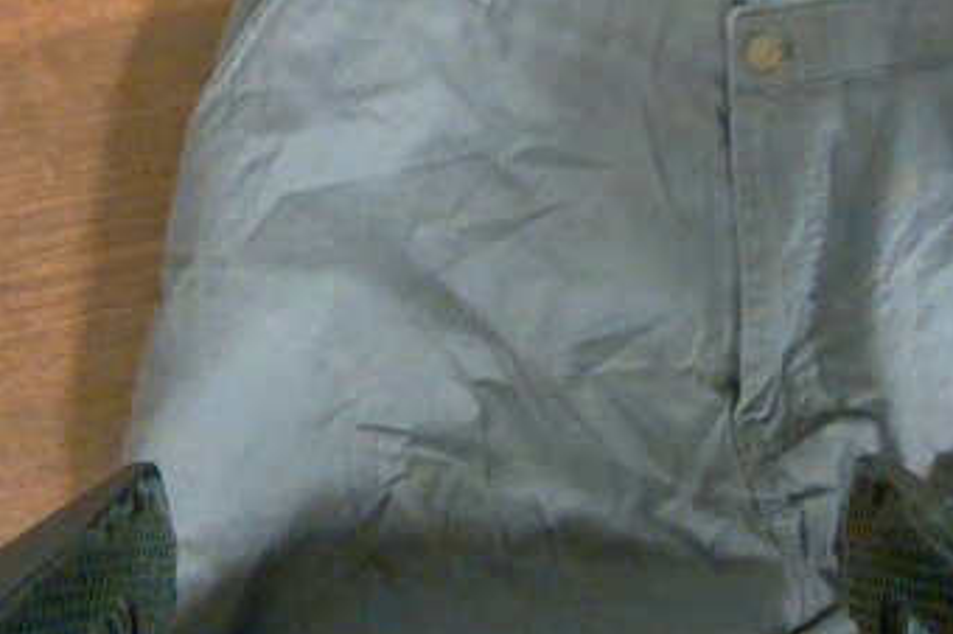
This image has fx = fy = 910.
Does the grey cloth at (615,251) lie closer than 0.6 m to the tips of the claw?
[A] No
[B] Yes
B
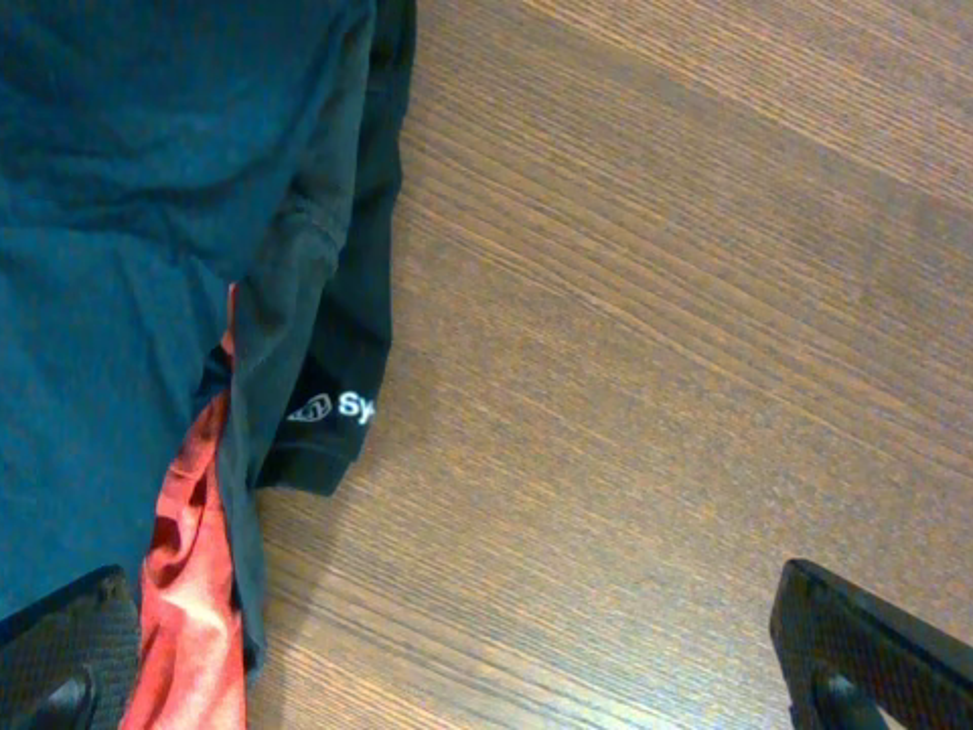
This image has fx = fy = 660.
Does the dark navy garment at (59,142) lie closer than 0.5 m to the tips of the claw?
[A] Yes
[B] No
A
